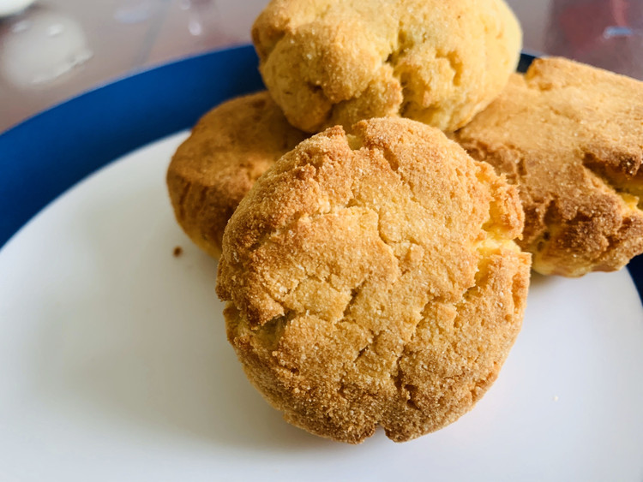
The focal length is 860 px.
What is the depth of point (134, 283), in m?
0.223
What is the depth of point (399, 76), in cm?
19.1
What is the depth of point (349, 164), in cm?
17.7
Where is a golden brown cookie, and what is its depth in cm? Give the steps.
Position in the image: (374, 280)
Edges: (317, 434), (433, 128)
Size in pixels = sqrt((433 - 317)^2 + (434 - 128)^2) = 327 px
Physical size: about 6.6 cm
Distance from the camera = focal length * physical size / size in pixels = 860 * 6.6 / 327 = 17.4 cm
